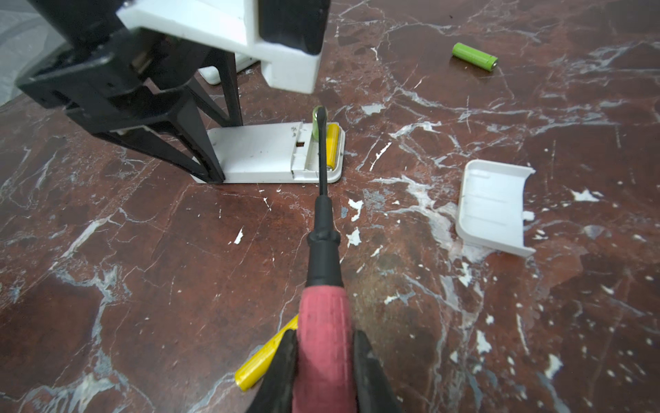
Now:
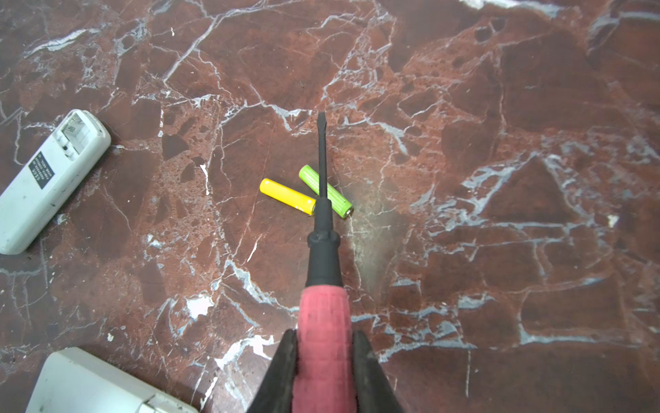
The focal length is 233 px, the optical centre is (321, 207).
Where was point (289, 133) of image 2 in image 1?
[443, 35]
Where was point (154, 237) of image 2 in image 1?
[331, 78]
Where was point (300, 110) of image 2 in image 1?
[451, 26]
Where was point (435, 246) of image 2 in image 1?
[574, 79]
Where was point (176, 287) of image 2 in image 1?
[352, 100]
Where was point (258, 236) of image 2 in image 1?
[422, 77]
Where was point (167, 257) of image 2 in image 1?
[344, 87]
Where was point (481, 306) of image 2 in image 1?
[621, 105]
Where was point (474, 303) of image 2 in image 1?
[614, 103]
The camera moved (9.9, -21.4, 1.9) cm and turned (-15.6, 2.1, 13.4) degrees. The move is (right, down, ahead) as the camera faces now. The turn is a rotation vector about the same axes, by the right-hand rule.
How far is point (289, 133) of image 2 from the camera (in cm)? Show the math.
In image 1: (443, 35)
Lens distortion: small, but non-square pixels can throw off triangulation
Estimated depth ~ 18.2 cm
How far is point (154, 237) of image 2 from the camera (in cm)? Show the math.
In image 1: (331, 78)
Lens distortion: small, but non-square pixels can throw off triangulation
Estimated depth ~ 18.8 cm
